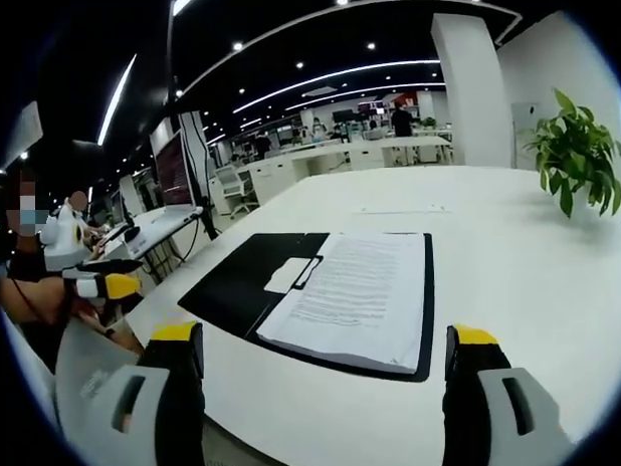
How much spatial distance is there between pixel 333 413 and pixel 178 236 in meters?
2.07

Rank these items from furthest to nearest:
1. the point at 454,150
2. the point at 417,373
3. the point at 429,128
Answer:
the point at 429,128 → the point at 454,150 → the point at 417,373

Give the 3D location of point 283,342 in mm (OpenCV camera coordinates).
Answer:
(-36, 143, 249)

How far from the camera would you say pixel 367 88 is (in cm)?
522.4

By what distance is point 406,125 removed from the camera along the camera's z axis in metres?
3.70

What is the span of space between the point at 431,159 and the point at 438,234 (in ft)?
15.64

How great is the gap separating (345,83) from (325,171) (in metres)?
3.90

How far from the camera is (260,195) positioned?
3005 millimetres

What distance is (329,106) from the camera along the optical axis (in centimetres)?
567.4

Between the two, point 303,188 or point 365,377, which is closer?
point 365,377

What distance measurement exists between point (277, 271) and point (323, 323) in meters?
0.18

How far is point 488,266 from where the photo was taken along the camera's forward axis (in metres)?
0.26

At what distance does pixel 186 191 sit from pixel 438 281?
25.85 inches

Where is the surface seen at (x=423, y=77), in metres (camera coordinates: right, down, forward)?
(3.338, -4.744, 4.452)

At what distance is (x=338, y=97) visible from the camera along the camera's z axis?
551.7 centimetres

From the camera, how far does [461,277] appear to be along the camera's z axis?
0.882ft

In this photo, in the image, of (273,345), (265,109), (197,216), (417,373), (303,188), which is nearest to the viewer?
(417,373)

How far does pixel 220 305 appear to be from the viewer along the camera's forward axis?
0.36 metres

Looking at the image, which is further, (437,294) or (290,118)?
(290,118)

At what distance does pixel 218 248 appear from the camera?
2.009 feet

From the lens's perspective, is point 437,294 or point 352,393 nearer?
point 352,393

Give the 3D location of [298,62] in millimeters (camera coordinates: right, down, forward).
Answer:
(-295, -3657, 3474)

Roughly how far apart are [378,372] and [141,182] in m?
6.42
